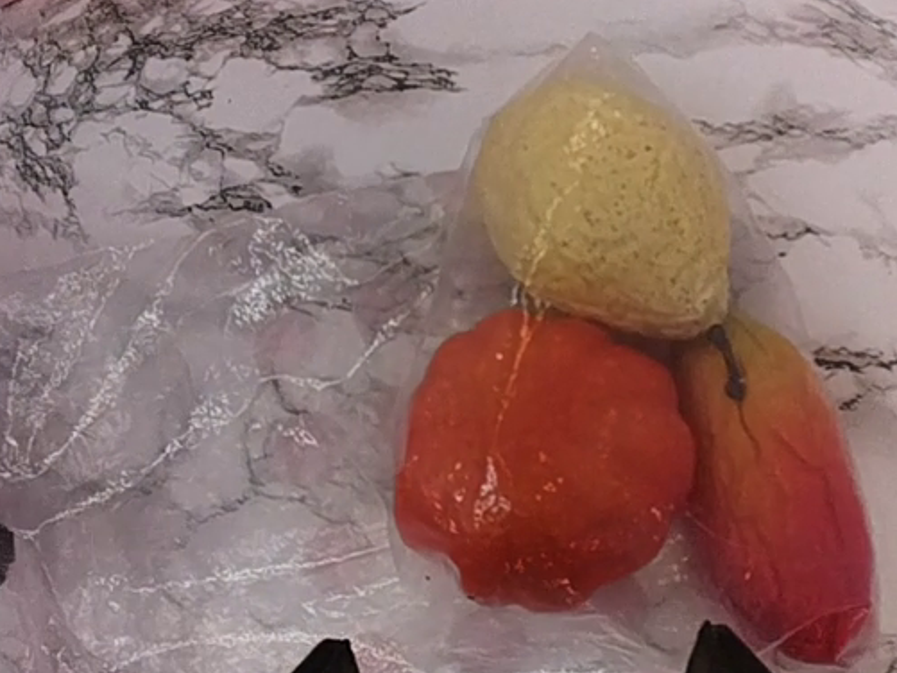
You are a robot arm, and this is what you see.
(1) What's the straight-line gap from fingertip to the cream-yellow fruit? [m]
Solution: Approx. 0.107 m.
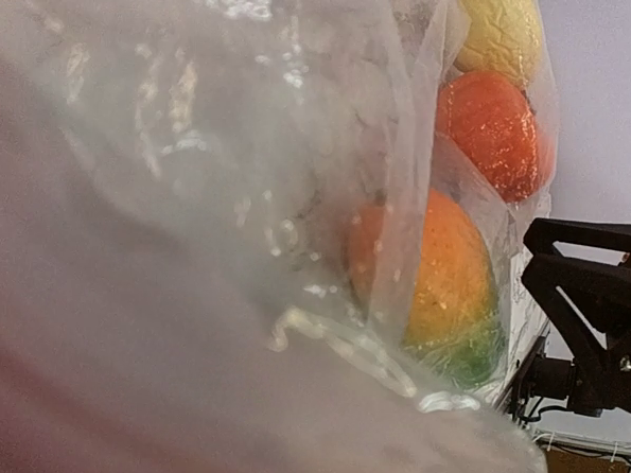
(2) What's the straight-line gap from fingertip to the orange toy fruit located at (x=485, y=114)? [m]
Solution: Approx. 0.172 m.
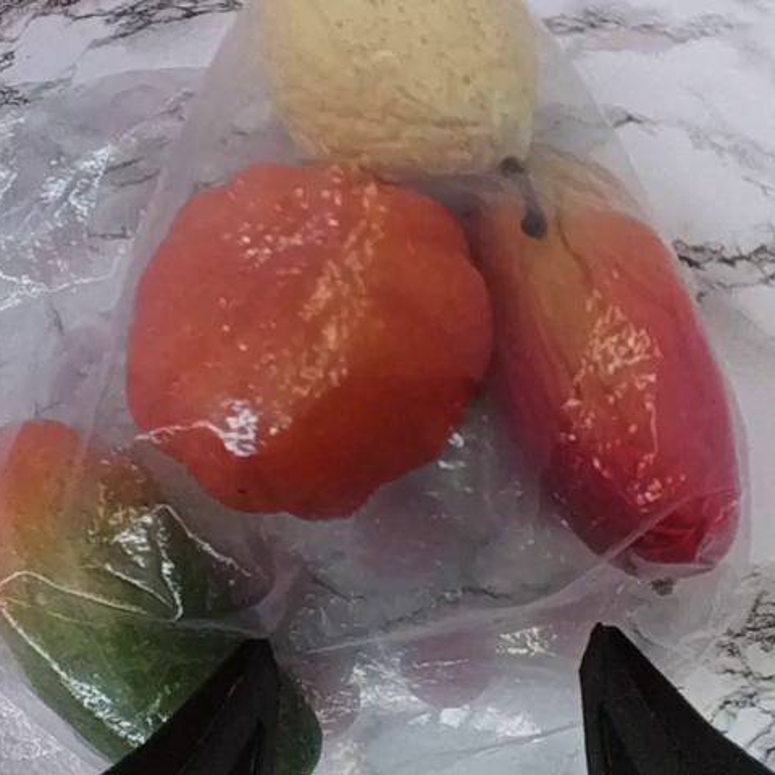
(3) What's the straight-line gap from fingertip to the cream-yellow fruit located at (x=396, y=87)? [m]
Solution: Approx. 0.110 m.
